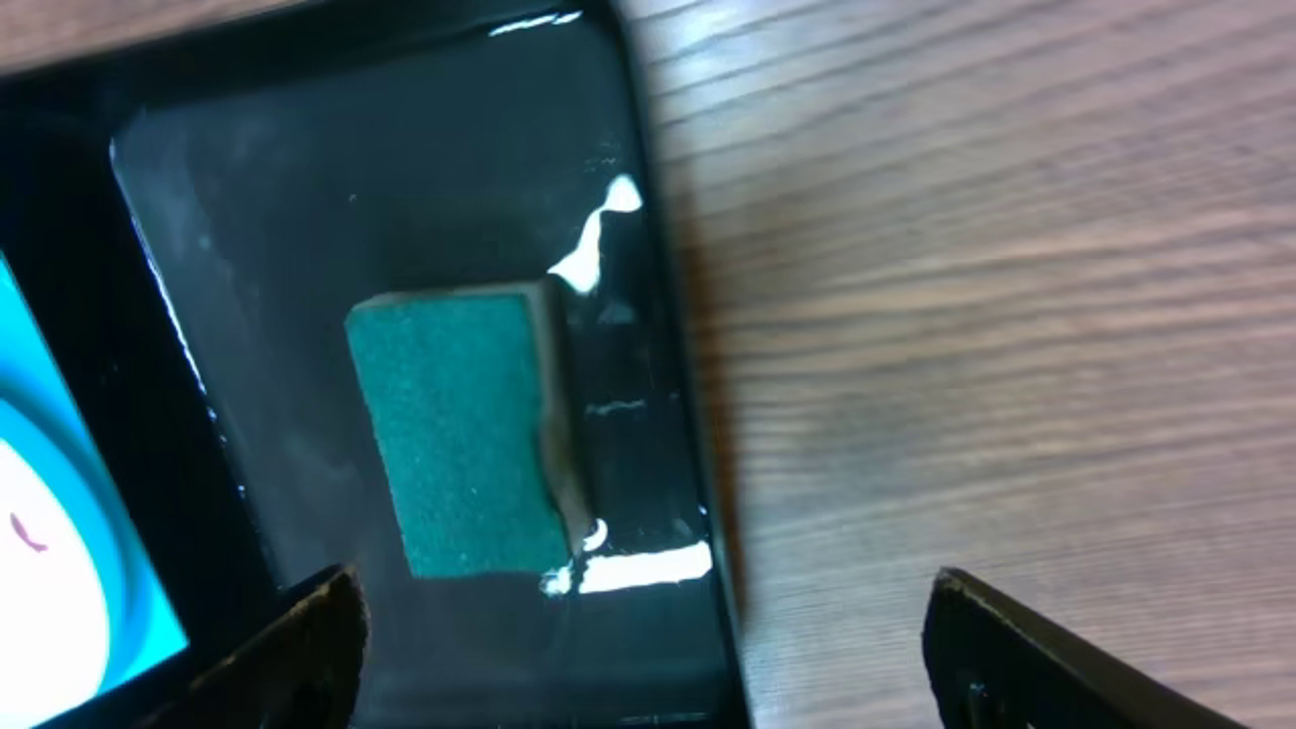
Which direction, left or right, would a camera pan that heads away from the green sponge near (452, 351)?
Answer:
Right
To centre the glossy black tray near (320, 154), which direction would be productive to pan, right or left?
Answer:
Left
